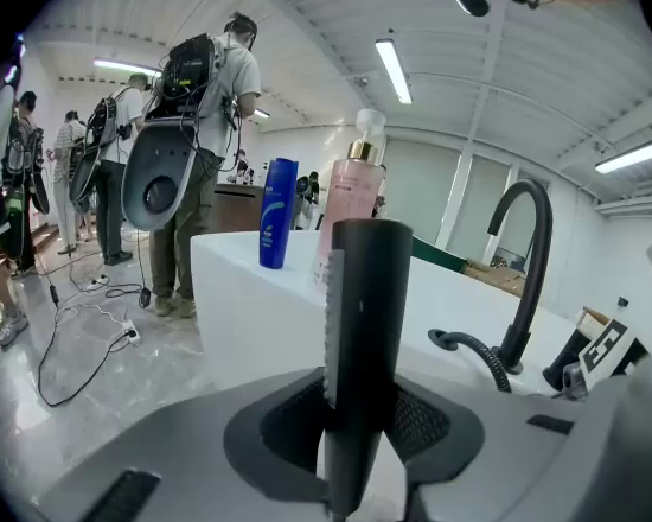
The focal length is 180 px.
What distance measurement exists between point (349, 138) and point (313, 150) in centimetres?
97.4

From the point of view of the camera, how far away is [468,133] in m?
2.346

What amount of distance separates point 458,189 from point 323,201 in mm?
2991

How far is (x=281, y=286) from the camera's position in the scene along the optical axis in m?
0.261

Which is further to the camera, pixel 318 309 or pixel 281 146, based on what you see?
pixel 281 146

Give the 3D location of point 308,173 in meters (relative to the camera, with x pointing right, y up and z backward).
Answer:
(-0.473, 2.240, -4.457)

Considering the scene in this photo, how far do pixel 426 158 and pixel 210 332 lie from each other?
4.284m

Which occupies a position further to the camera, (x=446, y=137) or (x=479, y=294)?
(x=446, y=137)

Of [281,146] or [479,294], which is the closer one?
[479,294]

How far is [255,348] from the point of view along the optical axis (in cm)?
33.3

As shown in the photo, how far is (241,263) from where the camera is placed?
31.7 centimetres

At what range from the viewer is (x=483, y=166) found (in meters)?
2.560

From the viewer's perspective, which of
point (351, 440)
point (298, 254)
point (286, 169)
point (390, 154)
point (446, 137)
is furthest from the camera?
point (390, 154)

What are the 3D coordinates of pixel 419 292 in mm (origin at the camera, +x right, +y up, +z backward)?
(211, -70, -369)

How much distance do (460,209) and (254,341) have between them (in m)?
3.982

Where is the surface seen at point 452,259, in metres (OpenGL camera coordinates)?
(2.064, 0.068, -2.526)

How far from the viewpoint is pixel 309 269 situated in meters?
0.344

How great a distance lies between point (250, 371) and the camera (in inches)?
14.63

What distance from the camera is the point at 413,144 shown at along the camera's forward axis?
323.6 centimetres

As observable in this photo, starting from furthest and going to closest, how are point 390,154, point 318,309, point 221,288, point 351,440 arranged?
point 390,154, point 221,288, point 318,309, point 351,440

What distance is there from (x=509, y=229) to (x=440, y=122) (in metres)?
2.460

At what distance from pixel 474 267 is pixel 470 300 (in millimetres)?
2635

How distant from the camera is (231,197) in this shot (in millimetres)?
1430
